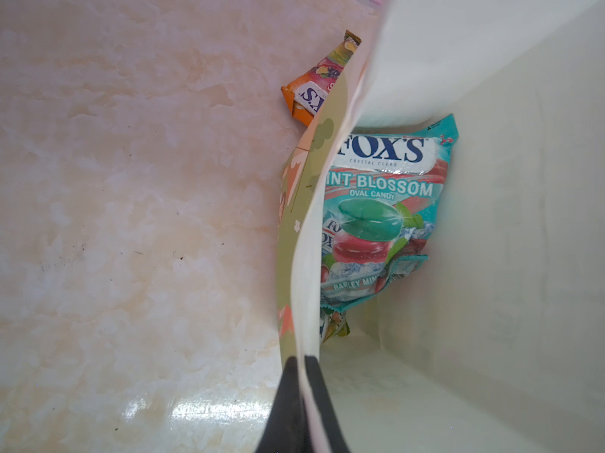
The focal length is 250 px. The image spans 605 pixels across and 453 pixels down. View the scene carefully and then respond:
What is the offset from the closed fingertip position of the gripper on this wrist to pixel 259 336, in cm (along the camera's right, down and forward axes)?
(-5.0, 7.0, 20.0)

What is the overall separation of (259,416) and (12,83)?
424 mm

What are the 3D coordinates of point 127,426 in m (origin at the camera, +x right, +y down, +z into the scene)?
(-0.174, 0.187, 0.252)

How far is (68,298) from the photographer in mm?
251

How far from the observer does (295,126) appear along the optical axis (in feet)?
1.114

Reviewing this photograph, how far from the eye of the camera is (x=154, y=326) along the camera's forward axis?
26.8 centimetres

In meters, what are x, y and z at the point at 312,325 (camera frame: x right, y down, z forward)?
(0.003, 0.033, 0.089)

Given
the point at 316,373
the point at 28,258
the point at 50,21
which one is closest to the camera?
the point at 316,373

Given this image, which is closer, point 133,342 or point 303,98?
point 133,342

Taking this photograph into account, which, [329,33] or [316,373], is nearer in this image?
[316,373]

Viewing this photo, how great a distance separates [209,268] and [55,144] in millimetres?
199

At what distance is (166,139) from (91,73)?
0.102 metres

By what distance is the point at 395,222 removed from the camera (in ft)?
0.643

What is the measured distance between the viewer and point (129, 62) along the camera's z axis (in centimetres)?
29.3

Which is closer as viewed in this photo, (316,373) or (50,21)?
(316,373)

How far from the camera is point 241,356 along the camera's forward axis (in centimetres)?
28.8

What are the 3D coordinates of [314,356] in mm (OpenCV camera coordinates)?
(4, 44, 91)

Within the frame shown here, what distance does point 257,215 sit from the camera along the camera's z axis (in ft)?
1.022

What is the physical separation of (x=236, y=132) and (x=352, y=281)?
8.75 inches

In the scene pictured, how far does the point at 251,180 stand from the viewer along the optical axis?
1.033 feet

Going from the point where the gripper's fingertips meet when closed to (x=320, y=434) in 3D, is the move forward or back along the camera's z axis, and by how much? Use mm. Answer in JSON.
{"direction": "back", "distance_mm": 34}

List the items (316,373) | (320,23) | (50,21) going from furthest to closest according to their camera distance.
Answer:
(320,23)
(50,21)
(316,373)

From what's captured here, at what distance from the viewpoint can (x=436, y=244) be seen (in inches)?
8.40

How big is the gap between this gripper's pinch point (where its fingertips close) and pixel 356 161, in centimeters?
14.7

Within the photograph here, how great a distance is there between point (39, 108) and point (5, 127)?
3.4 cm

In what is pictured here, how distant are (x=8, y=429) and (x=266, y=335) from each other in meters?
0.239

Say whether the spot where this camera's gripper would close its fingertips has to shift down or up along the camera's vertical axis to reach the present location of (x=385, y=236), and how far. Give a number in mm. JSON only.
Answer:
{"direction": "up", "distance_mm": 43}
